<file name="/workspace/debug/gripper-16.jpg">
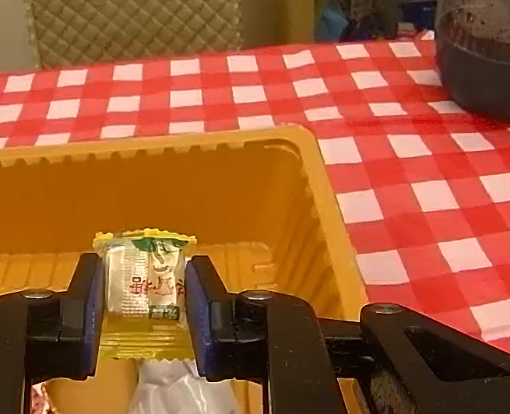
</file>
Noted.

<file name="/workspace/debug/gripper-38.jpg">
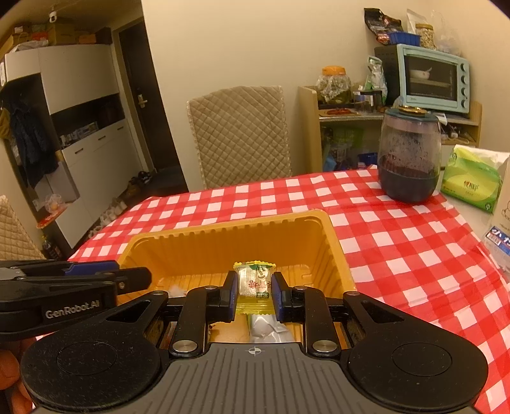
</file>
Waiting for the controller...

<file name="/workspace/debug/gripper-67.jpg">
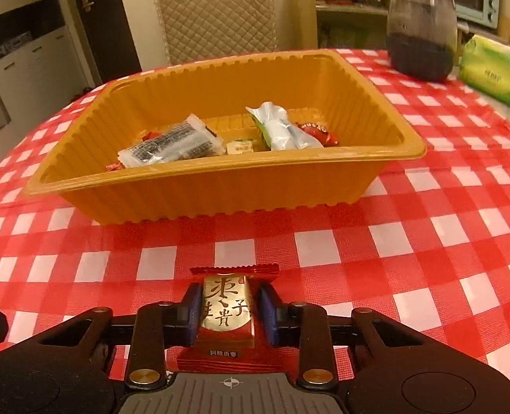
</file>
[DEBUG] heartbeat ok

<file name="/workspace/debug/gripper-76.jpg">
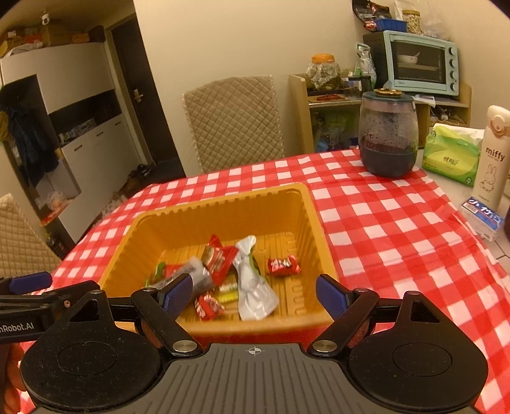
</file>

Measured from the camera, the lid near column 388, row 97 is 33.5 centimeters away.
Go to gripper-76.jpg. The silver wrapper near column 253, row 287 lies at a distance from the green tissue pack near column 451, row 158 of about 46.2 centimeters.
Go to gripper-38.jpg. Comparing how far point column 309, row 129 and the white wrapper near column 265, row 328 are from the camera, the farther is point column 309, row 129.
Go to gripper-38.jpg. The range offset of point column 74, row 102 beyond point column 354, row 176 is 113.2 centimeters.
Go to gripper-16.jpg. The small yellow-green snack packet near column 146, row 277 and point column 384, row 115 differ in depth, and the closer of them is the small yellow-green snack packet near column 146, row 277.
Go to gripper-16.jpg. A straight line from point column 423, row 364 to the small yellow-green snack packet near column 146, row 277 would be 7.2 centimeters long.
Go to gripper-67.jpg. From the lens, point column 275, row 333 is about 8.9 centimeters away.
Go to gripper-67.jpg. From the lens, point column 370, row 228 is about 19.9 centimeters away.
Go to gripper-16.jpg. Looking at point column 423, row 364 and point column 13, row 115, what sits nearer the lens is point column 423, row 364.
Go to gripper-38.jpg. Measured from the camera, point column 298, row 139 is 121.0 centimeters away.
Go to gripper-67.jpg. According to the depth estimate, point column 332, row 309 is 16.0 centimeters from the camera.
